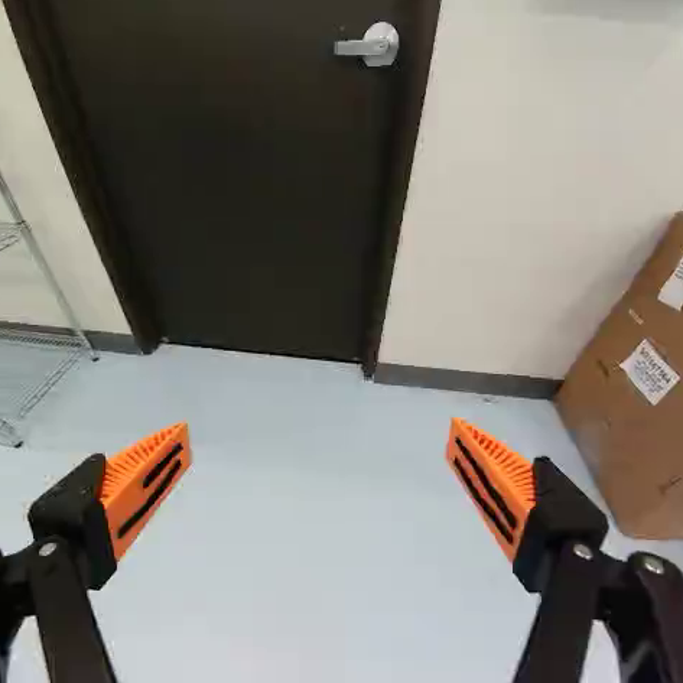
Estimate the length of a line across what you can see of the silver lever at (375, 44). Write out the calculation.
Actual size ≈ 14.6 cm
Edge pixels: (334, 44), (399, 44)
Size in the image = 399 − 334 = 65 px
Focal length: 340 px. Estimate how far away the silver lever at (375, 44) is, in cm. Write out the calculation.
Depth = focal length × actual size / size in the image = 340 × 14.6 / 65 = 76.4 cm
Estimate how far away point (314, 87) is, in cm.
84.2
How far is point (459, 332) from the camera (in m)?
1.151
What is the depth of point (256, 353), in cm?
143.6
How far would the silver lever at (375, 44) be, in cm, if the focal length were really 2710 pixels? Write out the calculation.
Depth = focal length × actual size / size in the image = 2710 × 14.6 / 65 = 608.7 cm
